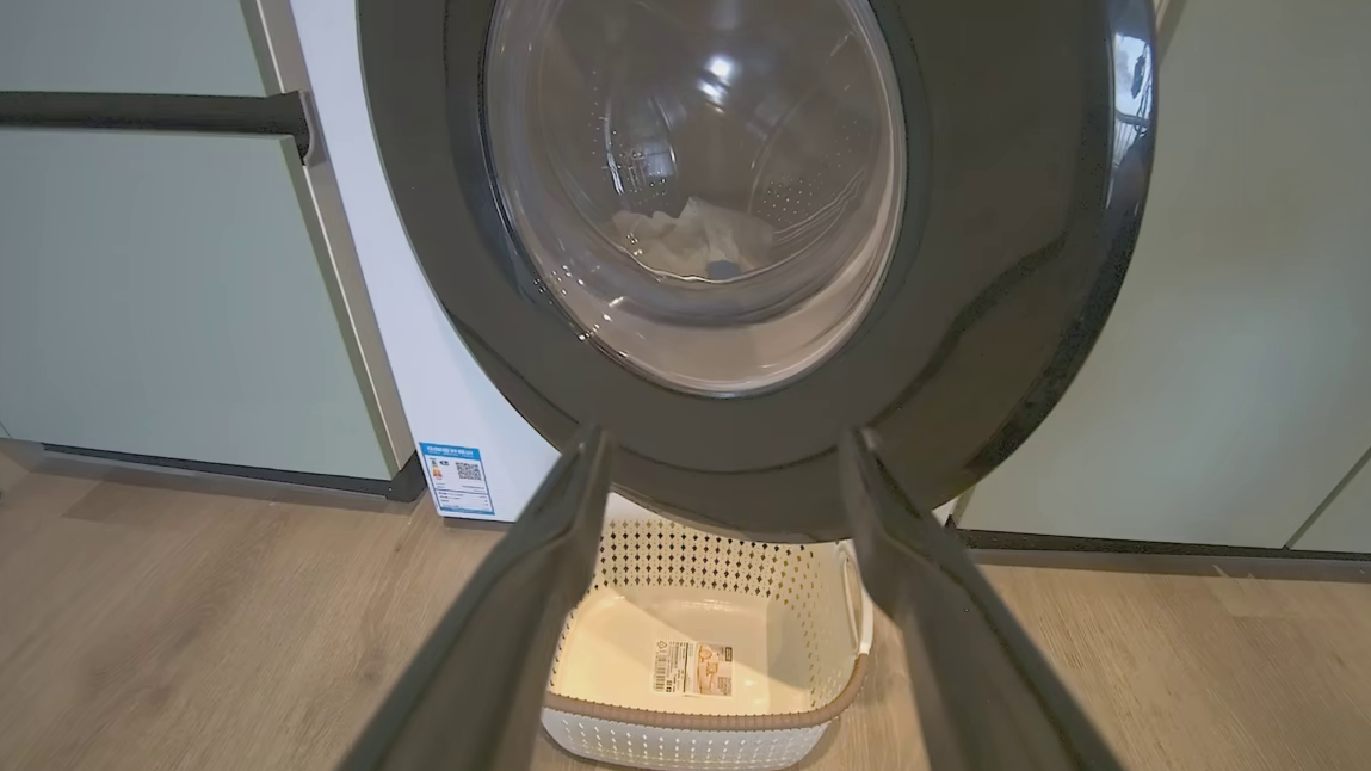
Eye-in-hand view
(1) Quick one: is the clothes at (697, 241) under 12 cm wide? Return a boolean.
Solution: true
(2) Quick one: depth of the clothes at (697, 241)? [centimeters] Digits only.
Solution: 49.5
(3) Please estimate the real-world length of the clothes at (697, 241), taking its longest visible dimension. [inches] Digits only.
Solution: 5.2
